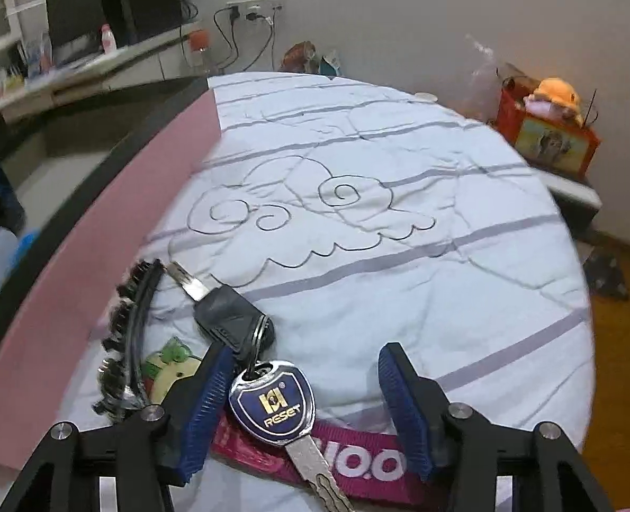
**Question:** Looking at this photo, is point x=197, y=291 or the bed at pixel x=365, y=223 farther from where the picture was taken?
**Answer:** The bed at pixel x=365, y=223 lies farther out.

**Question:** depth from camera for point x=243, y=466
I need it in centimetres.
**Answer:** Estimated at 9.3cm.

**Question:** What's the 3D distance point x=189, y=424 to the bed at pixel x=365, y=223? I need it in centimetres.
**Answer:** roughly 13.6cm

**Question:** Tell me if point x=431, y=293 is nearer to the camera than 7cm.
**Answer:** no

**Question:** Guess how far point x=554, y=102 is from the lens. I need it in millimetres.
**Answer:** Point x=554, y=102 sits about 685mm away.

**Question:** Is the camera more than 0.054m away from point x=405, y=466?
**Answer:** yes

